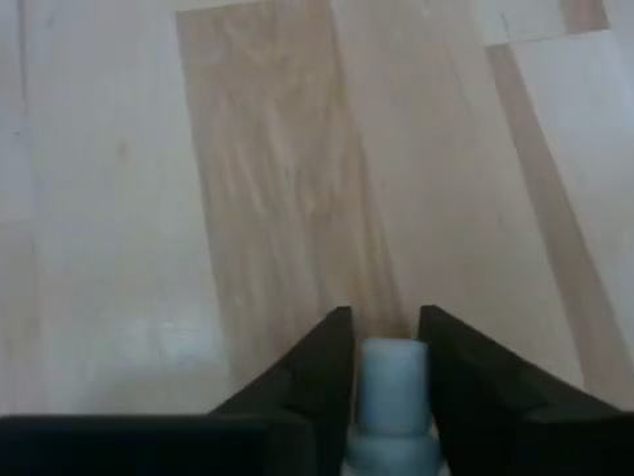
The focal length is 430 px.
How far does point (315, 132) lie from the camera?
11.0 cm

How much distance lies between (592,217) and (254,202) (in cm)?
8.8

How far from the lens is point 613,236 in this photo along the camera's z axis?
106mm

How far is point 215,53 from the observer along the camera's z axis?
0.371ft

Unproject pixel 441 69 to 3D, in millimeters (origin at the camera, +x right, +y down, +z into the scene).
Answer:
(34, -46, 113)

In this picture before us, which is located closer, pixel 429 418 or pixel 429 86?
pixel 429 418

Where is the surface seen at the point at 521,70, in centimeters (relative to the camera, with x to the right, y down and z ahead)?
(5.6, -4.6, 11.4)

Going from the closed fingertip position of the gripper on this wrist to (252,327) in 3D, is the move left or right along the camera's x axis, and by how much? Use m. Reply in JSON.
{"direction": "left", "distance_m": 0.033}

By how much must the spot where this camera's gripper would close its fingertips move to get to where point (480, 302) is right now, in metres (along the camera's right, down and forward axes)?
(0.022, -0.004, -0.005)

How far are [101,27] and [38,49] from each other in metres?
0.016

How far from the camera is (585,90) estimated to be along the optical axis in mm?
113

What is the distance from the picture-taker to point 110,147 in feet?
0.356

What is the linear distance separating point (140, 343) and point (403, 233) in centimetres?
6.7

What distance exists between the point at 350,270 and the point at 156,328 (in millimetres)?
47

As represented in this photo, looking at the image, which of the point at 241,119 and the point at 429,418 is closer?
the point at 429,418

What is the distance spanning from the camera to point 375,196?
107mm

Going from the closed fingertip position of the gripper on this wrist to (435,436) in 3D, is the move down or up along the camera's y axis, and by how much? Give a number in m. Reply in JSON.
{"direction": "down", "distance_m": 0.021}

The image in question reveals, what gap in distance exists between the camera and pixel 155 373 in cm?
9.9

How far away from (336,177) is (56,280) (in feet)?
0.229

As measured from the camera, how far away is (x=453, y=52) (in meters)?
0.114

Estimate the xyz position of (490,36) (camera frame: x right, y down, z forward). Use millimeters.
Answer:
(48, -56, 115)

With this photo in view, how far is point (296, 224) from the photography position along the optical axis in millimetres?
106

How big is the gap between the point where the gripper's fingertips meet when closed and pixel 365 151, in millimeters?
43

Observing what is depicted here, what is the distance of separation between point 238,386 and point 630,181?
11.4 cm
